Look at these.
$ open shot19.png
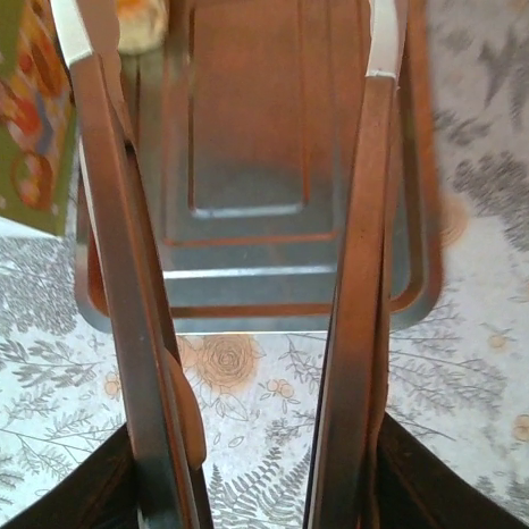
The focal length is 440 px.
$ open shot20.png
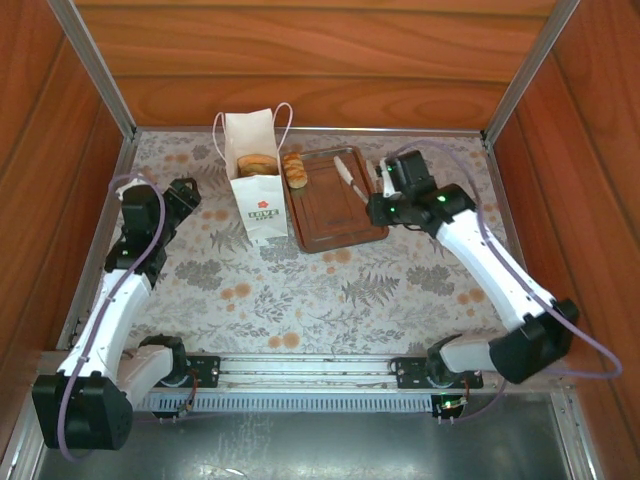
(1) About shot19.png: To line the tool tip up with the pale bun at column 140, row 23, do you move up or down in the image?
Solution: up
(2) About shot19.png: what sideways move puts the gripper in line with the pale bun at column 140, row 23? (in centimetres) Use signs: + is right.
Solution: -8.1
